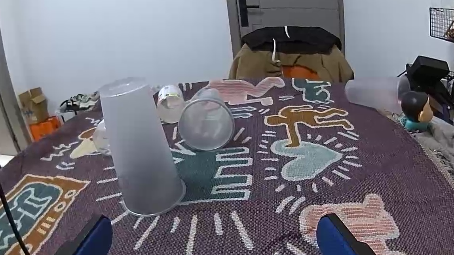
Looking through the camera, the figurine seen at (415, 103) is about 31.9 cm away.
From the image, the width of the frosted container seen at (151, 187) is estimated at 6.5 cm.
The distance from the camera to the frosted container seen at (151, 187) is 26.5 cm.
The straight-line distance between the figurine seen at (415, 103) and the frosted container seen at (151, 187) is 44.9 cm.
